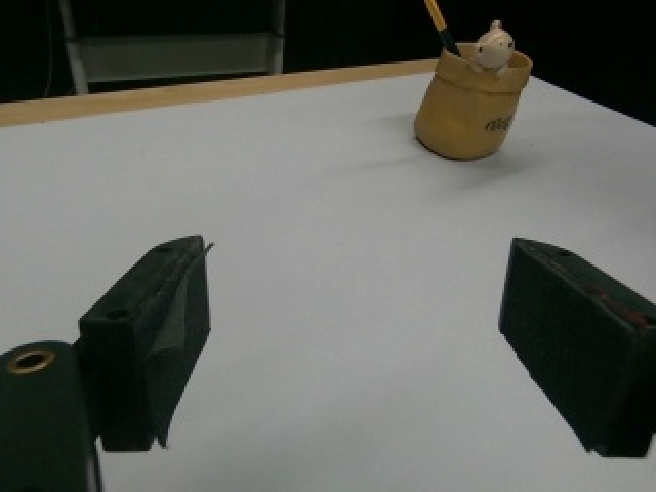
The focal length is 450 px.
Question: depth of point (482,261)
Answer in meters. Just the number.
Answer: 0.284

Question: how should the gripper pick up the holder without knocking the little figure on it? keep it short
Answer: grip the sides below the rim, keeping it upright

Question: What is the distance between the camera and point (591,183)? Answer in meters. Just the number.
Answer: 0.388

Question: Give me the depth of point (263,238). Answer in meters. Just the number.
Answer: 0.271

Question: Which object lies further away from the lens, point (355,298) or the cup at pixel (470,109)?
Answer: cup at pixel (470,109)

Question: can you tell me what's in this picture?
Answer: a white tabletop with a tan pot-like holder that has a little animal figure on its rim and a thin stick-like tool in it, seen between two dark gripper fingers.

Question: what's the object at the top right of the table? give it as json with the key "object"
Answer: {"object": "tan pot-shaped holder with a small animal figure on its rim"}

